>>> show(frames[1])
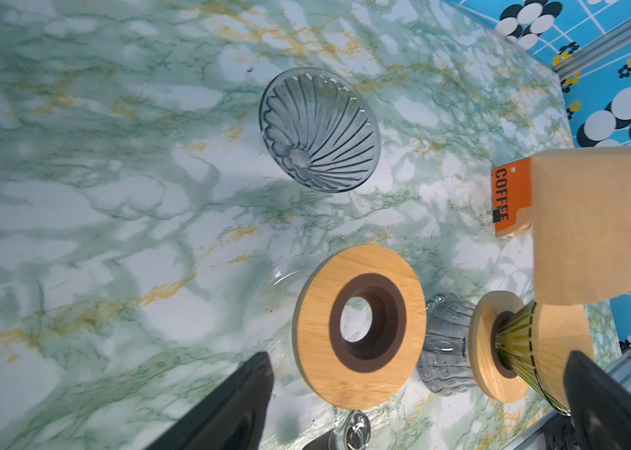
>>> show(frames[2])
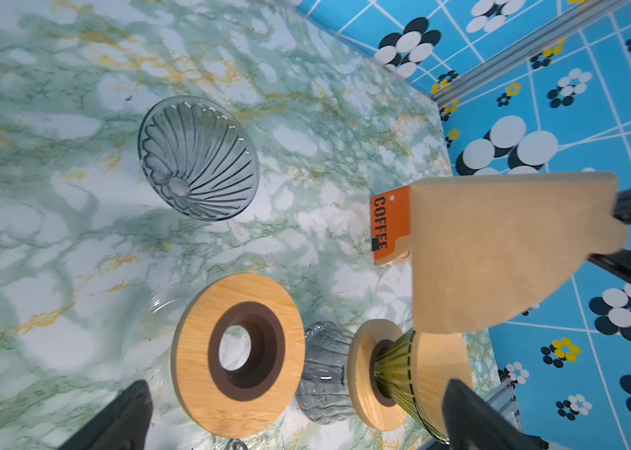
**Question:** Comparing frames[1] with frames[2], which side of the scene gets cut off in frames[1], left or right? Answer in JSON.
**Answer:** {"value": "right"}

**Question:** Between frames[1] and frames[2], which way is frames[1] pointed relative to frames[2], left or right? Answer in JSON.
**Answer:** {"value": "left"}

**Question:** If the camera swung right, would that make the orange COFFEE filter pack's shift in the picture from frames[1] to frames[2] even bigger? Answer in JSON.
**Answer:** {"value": "yes"}

